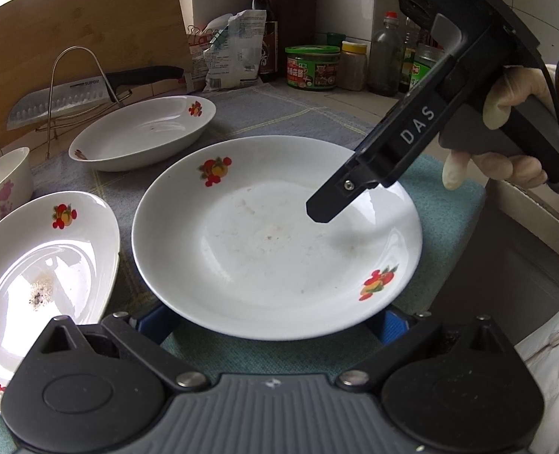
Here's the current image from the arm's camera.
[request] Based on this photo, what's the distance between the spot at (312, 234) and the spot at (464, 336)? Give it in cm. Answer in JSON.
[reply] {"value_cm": 12.9}
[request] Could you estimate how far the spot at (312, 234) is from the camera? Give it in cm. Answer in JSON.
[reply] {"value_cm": 19.0}
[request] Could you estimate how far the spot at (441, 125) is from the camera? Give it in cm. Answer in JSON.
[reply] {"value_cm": 10.1}
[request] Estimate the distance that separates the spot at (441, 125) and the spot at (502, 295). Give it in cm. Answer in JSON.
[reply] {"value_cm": 46.2}
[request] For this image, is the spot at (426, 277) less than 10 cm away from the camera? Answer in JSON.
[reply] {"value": false}
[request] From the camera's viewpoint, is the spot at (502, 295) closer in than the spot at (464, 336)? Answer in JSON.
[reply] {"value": false}
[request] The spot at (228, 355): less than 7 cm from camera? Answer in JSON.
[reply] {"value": false}
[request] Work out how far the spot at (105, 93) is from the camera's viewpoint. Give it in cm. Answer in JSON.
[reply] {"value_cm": 32.7}
